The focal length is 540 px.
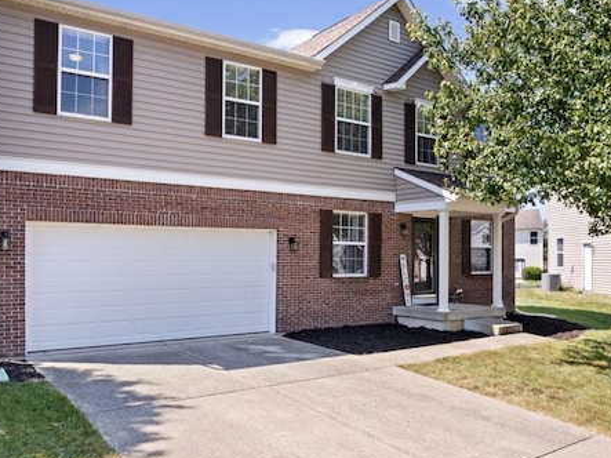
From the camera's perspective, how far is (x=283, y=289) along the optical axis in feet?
37.5

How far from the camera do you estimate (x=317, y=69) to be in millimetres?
11975

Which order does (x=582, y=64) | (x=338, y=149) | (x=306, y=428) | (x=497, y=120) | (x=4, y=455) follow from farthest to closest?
1. (x=338, y=149)
2. (x=497, y=120)
3. (x=582, y=64)
4. (x=306, y=428)
5. (x=4, y=455)

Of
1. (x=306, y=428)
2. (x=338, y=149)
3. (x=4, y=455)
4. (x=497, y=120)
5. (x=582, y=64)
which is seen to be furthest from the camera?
(x=338, y=149)

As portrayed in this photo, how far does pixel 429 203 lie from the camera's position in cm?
1237

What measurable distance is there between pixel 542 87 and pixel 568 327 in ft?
25.5

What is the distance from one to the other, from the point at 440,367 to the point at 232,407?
399 cm

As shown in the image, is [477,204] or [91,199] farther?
[477,204]

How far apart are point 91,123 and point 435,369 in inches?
278

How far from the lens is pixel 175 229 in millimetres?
10067

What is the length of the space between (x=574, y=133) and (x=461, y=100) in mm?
3024

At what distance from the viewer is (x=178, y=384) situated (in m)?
7.12

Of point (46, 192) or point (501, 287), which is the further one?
point (501, 287)

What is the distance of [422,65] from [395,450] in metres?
11.0

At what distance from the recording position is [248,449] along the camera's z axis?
502 cm

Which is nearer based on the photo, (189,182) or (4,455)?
(4,455)

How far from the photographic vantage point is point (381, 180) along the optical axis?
13166 millimetres

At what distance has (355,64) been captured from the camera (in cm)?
1290

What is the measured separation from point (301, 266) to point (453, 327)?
147 inches

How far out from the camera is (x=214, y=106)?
10516 millimetres

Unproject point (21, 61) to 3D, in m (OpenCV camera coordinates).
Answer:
(-4.52, -2.66, 8.50)

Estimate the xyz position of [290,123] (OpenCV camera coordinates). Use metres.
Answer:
(-0.33, -2.28, 11.70)

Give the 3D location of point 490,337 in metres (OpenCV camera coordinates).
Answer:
(4.07, 2.39, 11.87)
